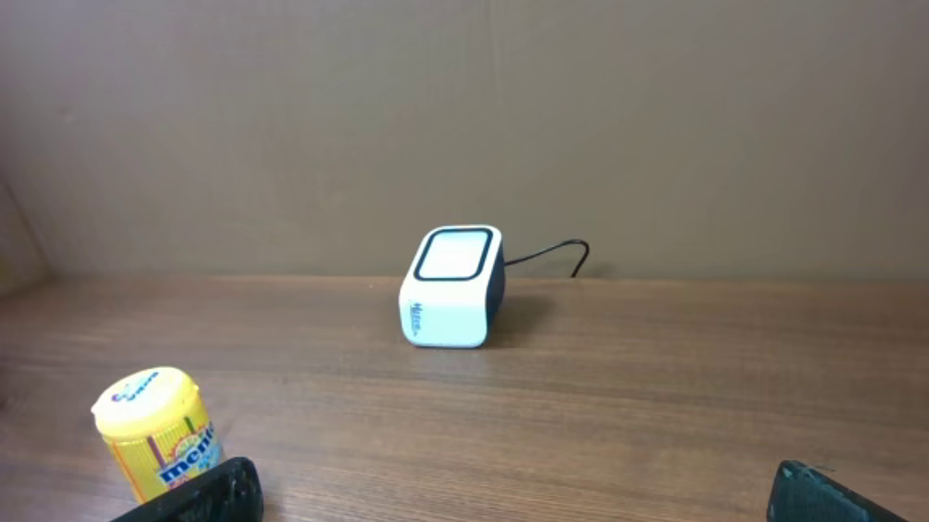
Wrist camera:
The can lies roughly 0.317 m from the fingertips.
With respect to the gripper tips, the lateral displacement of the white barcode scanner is 0.063 m to the left.
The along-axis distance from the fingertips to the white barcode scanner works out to 0.392 m.
